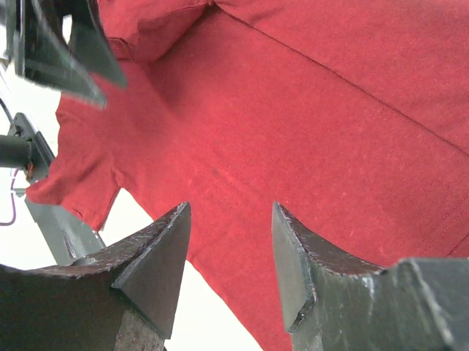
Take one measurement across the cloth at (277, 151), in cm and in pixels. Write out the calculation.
Real size ≈ 27.6 cm
Opposite edges: (207, 282), (324, 66)
Apparent size = √((324 - 207)² + (282 - 66)²) = 246 px
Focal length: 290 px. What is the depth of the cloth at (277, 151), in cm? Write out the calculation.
Distance = focal length × real size / apparent size = 290 × 27.6 / 246 = 32.5 cm
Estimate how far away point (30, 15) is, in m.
0.27
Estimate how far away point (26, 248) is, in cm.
57.6
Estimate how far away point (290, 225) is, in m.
0.11
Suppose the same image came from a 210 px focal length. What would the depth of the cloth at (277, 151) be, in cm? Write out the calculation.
Distance = focal length × real size / apparent size = 210 × 27.6 / 246 = 23.6 cm
